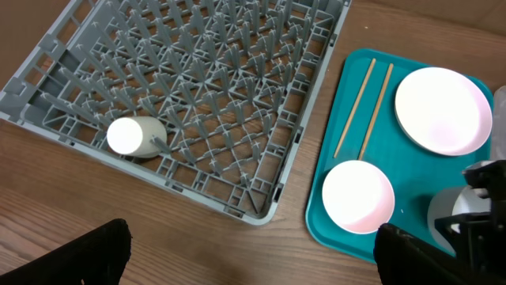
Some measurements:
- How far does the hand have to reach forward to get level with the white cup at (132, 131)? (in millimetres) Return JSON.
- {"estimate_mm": 289}
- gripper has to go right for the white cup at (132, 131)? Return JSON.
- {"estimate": false}
